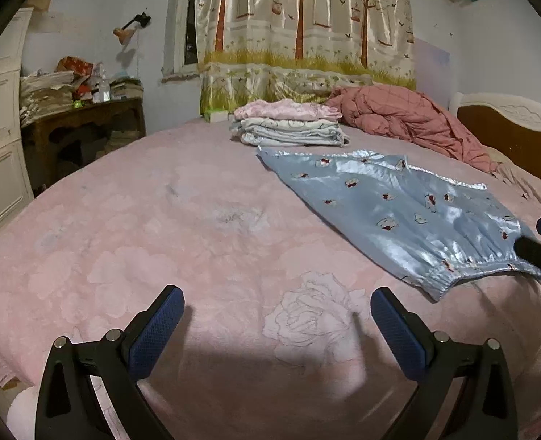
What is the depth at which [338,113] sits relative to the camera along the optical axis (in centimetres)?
56.4

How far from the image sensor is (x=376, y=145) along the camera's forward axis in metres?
0.697

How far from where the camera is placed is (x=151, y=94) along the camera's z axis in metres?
1.227

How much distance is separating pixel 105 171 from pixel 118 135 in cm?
85.6

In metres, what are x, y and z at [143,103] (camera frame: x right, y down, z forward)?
(-0.914, -0.833, 1.242)

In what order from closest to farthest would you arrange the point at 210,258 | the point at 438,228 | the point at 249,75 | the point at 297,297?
the point at 297,297 < the point at 210,258 < the point at 438,228 < the point at 249,75

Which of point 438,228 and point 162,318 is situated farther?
point 438,228

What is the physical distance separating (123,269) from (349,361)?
7.15 inches

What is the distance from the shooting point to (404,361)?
0.061 m

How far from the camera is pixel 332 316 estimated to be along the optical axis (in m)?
0.132

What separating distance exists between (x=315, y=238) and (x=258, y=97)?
1.208 meters

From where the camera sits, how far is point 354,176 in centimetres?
35.6

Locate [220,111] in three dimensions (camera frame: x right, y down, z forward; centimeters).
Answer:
(-26.8, -57.7, 106.2)

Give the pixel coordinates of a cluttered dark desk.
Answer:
(79, 122)

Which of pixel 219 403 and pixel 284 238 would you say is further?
pixel 284 238

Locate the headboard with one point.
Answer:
(512, 129)

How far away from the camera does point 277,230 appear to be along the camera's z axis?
0.217 m

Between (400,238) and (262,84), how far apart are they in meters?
1.260

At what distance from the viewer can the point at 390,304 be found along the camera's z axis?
8.4 cm

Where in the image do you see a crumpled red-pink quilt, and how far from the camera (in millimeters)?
[403,122], 932 millimeters
